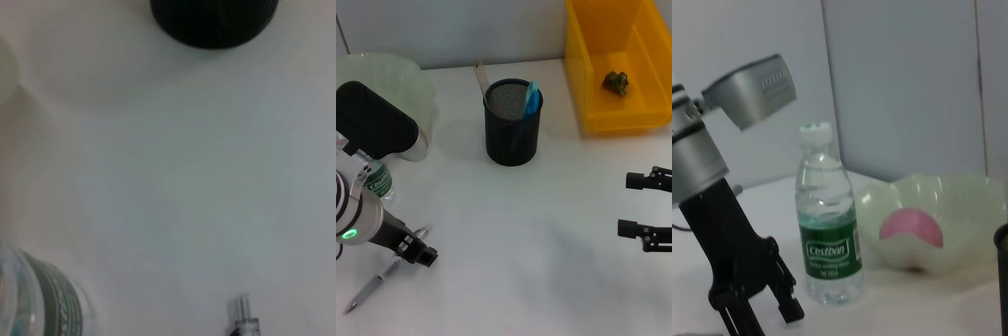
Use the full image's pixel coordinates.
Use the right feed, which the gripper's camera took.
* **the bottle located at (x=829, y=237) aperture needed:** 0.057 metres
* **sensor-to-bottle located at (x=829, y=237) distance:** 0.483 metres
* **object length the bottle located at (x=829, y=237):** 0.182 metres
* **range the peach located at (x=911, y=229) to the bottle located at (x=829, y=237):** 0.101 metres
